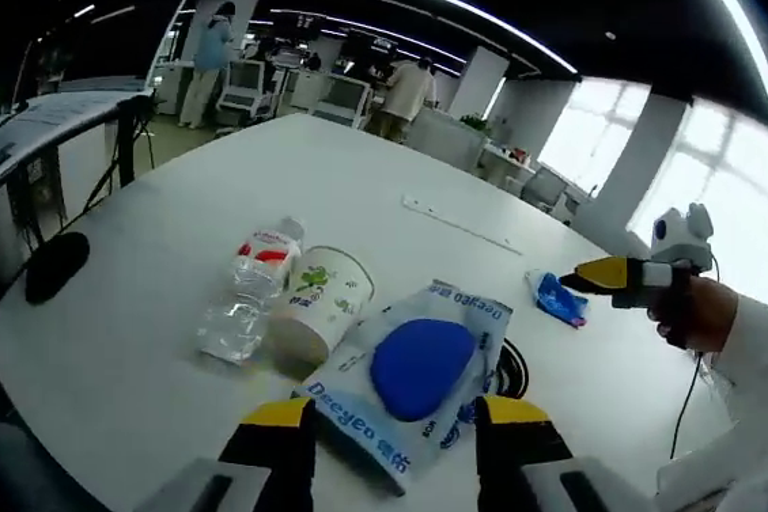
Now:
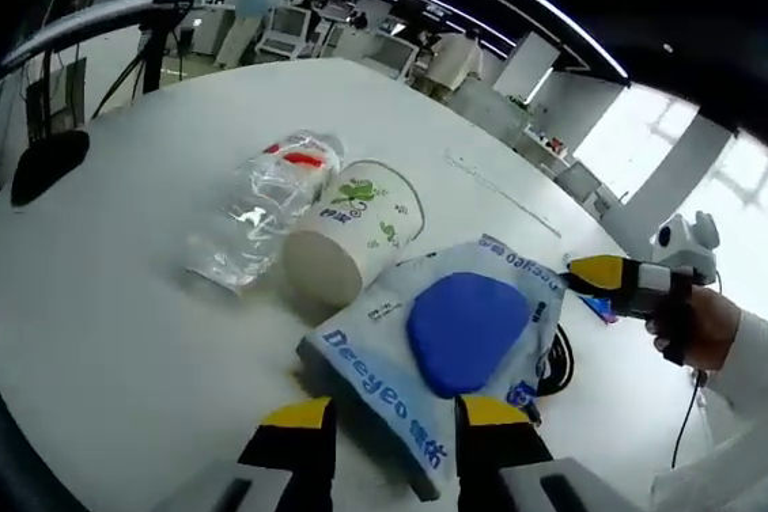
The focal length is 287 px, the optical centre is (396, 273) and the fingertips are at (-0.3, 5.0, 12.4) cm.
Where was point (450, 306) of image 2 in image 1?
[404, 349]
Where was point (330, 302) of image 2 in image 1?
[310, 362]
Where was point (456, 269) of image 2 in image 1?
[408, 318]
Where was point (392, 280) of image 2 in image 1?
[355, 337]
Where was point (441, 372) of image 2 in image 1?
[400, 402]
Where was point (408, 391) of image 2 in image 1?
[374, 419]
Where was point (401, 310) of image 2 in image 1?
[365, 359]
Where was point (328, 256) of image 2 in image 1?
[300, 332]
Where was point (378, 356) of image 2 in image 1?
[349, 397]
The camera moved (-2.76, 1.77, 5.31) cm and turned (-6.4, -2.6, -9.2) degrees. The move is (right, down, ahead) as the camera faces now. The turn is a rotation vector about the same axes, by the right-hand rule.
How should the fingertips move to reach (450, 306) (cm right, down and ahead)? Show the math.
Same point in image 1: (404, 349)
Lens distortion: small
With the camera's turn undone = (404, 349) rotated by (6.4, 2.6, 9.2) degrees = (407, 317)
Parallax in x = 407 - 450 = -43 px
Pixels from centre = 407 - 396 = 11 px
Depth = (focal length * move right - pixels from centre * move ahead) / parallax = (287 * (-2.76) - 11 * 5.31) / (-43) = (-792.12 - 58.41) / (-43) = -850.53 / (-43) = 19.8 cm
Right of the camera = (x - centre x) * depth / focal length = (450 - 396) * 19.8 / 287 = 3.7 cm
Down from the camera = (y - centre y) * depth / focal length = (306 - 273) * 19.8 / 287 = 2.3 cm
Offset = (right, down, depth) - fingertips = (3.7, 2.3, 19.8) - (-0.3, 5.0, 12.4) = (4.0, -2.7, 7.4) cm
Is that point where the fingertips would close? no
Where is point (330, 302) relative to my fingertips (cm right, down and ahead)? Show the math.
Same point in image 1: (310, 362)
Lens distortion: too large to triangulate
Estimated depth ≈ 17.0 cm
Right of the camera = (x - centre x) * depth / focal length = (330 - 396) * 17.0 / 287 = -3.9 cm
Down from the camera = (y - centre y) * depth / focal length = (302 - 273) * 17.0 / 287 = 1.7 cm
Offset = (right, down, depth) - fingertips = (-3.9, 1.7, 17.0) - (-0.3, 5.0, 12.4) = (-3.6, -3.3, 4.6) cm
Is that point where the fingertips would close? no
